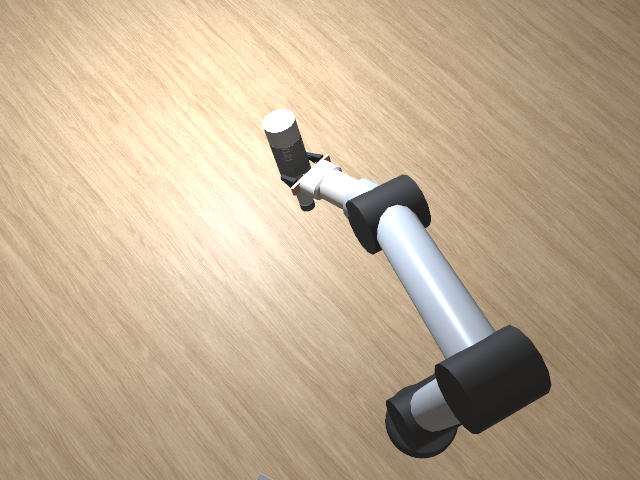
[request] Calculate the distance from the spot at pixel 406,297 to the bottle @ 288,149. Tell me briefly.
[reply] Looks like 41 cm.
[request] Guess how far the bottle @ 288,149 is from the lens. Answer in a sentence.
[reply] The camera is 140 cm from the bottle @ 288,149.
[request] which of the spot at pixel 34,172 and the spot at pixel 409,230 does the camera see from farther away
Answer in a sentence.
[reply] That's the spot at pixel 34,172.
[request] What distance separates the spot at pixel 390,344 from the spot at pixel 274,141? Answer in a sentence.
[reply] That's roughly 47 cm.
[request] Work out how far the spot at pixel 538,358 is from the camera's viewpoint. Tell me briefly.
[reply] 98 cm, roughly.
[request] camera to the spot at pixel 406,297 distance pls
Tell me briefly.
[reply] Looks like 158 cm.
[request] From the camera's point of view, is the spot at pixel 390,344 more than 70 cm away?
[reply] Yes.
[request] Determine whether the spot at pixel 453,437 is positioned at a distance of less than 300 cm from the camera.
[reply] Yes.
